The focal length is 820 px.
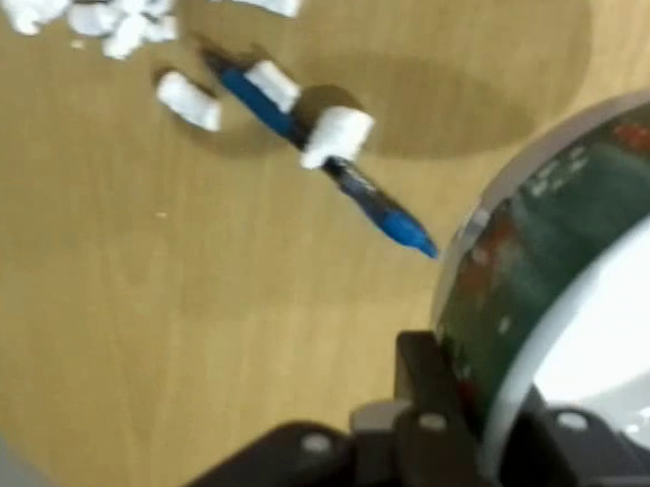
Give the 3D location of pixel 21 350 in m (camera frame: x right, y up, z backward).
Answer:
(-0.221, -0.078, -0.590)

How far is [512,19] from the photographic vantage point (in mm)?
295

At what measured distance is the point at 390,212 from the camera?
35.7 cm

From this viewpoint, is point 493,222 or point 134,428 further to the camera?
point 134,428

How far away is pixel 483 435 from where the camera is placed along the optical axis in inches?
5.16

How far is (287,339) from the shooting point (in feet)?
1.450

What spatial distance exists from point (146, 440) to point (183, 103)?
28.8cm

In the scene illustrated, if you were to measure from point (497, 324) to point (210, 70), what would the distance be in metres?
0.266

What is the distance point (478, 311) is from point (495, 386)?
0.017 metres

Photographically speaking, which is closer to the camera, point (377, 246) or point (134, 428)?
point (377, 246)

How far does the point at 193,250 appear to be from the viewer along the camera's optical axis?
1.445ft

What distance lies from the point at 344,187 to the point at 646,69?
0.132 m

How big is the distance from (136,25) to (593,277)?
0.988 feet

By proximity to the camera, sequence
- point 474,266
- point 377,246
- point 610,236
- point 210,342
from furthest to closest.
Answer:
point 210,342 > point 377,246 > point 474,266 > point 610,236

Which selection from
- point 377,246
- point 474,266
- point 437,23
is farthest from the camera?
point 377,246

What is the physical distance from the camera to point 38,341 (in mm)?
571

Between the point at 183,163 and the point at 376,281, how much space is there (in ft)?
0.369

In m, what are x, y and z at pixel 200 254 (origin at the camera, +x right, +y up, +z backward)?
(-0.067, -0.006, -0.440)

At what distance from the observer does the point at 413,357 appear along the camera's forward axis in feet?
0.508

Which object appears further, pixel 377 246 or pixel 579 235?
pixel 377 246

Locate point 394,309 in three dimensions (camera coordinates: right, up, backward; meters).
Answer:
(0.033, -0.032, -0.394)

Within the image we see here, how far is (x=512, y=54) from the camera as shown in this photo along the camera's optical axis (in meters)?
0.302

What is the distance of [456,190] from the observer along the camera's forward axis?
34.3 centimetres
